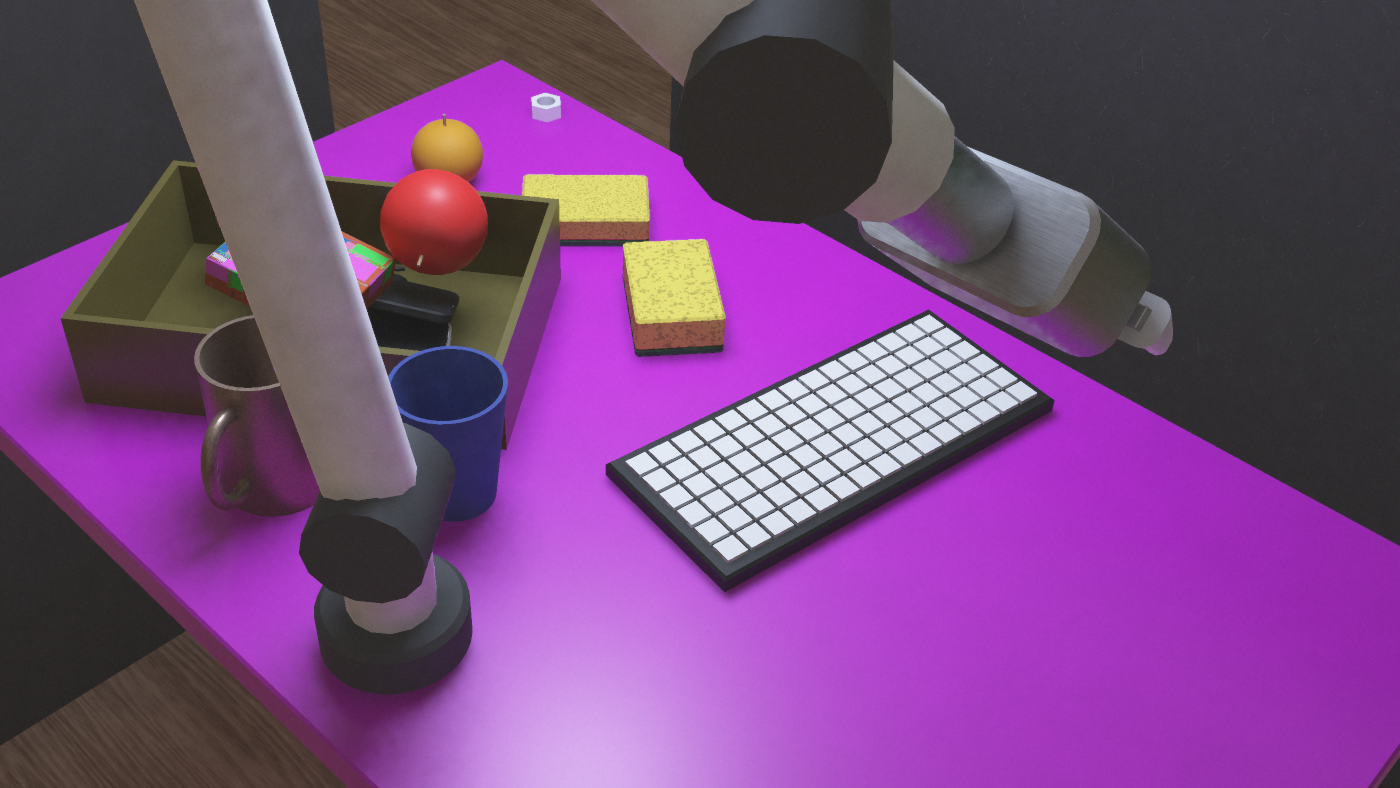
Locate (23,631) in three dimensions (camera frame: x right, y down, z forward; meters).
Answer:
(-0.789, 0.277, 1.800)

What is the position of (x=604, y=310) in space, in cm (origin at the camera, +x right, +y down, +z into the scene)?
(-7.3, -6.4, 118.4)

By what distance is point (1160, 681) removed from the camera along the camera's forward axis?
3.048ft

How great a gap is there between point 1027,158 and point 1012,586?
1.817 ft

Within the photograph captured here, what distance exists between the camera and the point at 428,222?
3.511ft

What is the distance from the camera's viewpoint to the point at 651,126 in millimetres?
3007

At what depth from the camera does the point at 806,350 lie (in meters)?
1.157

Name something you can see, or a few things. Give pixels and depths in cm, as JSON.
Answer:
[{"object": "mug", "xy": [249, 427], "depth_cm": 95.3}, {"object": "nut", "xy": [546, 107], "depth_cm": 138.4}]

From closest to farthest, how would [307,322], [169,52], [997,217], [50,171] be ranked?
[997,217], [169,52], [307,322], [50,171]

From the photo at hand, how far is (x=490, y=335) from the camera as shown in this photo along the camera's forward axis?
1151 mm

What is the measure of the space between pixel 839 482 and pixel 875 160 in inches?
21.57

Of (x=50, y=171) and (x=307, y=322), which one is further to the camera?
(x=50, y=171)

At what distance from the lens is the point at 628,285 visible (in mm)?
1166

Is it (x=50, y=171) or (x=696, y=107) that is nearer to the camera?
(x=696, y=107)

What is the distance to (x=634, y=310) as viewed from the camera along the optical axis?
3.717ft

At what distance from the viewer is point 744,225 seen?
1.279 m

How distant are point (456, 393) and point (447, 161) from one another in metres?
0.322

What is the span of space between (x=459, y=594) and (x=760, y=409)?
27.0 cm
